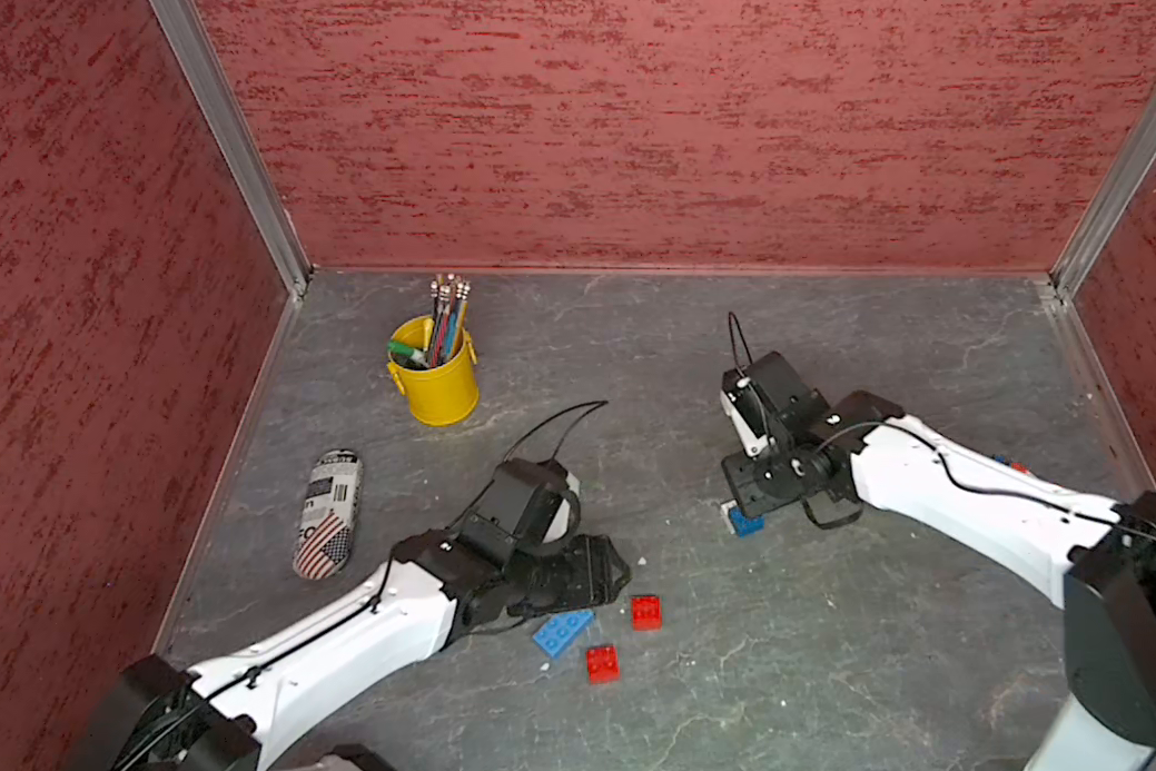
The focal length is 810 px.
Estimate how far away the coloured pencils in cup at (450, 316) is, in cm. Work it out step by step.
Physical size ~ 10.9 cm
Opposite edges: (450, 273), (450, 358)
Apparent size = 358 - 273 = 85 px
Depth = focal length * physical size / apparent size = 810 * 10.9 / 85 = 103.9 cm
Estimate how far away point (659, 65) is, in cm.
98.9
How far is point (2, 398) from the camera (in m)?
0.700
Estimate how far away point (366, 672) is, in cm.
53.4
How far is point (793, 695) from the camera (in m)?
0.845
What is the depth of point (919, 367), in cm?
113.2
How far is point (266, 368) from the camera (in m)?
1.181
